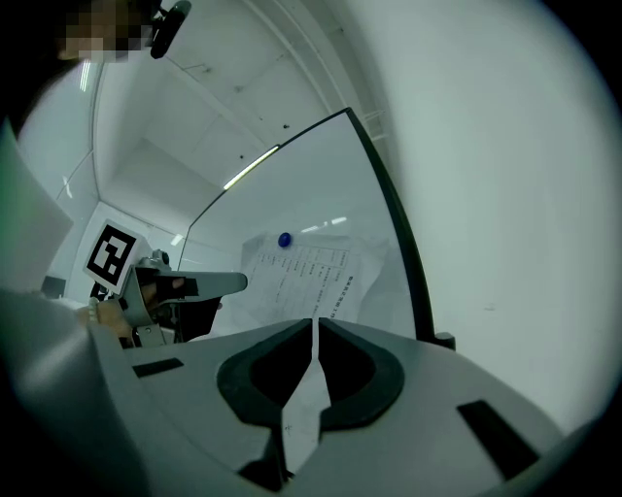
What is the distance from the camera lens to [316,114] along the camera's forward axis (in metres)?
1.704

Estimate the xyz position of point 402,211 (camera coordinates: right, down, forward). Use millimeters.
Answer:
(123, -50, 179)

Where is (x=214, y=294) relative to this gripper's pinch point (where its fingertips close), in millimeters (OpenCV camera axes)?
(-103, 0, 35)

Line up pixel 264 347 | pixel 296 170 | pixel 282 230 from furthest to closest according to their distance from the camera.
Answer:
pixel 296 170
pixel 282 230
pixel 264 347

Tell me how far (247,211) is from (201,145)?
288.7cm

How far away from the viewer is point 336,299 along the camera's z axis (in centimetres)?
19.2

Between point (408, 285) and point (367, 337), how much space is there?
11.3 centimetres

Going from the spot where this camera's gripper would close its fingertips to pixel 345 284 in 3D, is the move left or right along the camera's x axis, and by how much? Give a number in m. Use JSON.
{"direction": "right", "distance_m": 0.052}

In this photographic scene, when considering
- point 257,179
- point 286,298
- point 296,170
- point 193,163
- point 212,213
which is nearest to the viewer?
point 286,298

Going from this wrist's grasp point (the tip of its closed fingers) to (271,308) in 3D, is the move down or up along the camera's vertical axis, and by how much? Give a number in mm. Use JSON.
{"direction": "down", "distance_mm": 55}

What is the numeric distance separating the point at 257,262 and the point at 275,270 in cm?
6.5

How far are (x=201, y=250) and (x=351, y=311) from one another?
67.0 cm

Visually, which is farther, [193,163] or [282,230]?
[193,163]

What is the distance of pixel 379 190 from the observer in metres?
0.212

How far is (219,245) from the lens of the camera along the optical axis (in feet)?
1.509

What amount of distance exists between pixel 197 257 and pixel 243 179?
0.409 meters

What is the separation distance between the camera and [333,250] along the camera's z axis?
220 millimetres

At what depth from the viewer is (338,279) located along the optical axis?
201 millimetres

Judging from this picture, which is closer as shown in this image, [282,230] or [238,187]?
[282,230]

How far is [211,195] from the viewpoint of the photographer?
2.841m

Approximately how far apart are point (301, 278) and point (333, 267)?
5.7cm

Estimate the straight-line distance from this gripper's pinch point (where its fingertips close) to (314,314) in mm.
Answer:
103

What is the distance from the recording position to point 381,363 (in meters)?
0.049

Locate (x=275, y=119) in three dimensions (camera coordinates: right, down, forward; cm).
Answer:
(-55.8, -192.9, 176.4)

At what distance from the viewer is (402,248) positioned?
0.166 m

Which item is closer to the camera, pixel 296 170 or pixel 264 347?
pixel 264 347

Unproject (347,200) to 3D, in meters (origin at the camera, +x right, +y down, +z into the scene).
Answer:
(0.059, -0.080, 0.238)
